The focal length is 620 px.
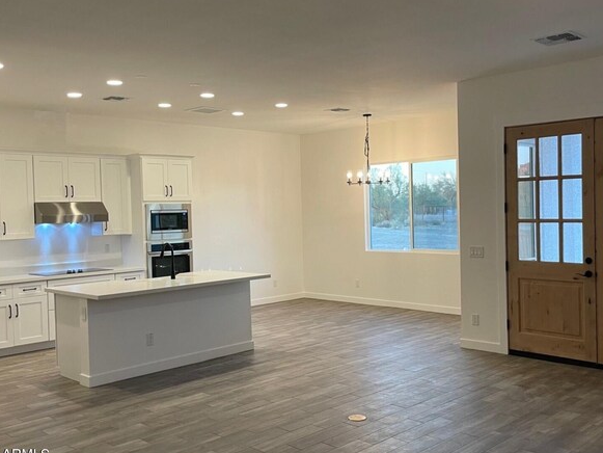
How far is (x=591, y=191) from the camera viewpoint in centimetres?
579

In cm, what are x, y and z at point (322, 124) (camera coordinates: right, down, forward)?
(32, -159, 957)

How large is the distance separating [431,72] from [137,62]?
2.82 m

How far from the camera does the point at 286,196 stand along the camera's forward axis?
10.8m

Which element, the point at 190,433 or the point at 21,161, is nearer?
the point at 190,433

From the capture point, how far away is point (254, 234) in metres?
10.3

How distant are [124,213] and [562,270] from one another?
551cm

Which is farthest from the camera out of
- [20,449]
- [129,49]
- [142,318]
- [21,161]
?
[21,161]

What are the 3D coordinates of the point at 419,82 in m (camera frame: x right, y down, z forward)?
(1.27, -1.54, 6.61)

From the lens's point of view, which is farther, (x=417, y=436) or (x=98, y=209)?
(x=98, y=209)

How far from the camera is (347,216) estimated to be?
10319mm

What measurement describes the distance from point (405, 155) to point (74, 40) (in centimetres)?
577

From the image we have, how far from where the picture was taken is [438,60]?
5649mm

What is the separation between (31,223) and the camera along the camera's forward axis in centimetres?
744

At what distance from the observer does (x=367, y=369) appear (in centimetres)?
600

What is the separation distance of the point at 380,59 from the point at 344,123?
3994 mm

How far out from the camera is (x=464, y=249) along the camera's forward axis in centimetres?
675

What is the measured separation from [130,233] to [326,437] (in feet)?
16.6

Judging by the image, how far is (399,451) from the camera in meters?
3.93

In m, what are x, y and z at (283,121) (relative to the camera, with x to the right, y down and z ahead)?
(-0.26, -1.57, 9.16)

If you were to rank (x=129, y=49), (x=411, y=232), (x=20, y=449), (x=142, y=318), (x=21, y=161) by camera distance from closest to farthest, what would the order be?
(x=20, y=449) → (x=129, y=49) → (x=142, y=318) → (x=21, y=161) → (x=411, y=232)

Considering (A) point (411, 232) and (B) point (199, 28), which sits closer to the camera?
(B) point (199, 28)

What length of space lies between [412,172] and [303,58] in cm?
437
